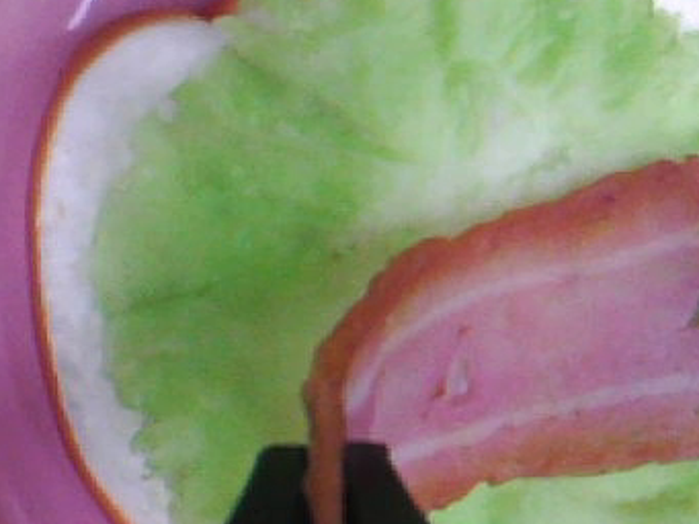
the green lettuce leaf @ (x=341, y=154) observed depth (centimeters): 15.3
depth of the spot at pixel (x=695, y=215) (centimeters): 16.1
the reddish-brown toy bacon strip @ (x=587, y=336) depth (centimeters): 15.4
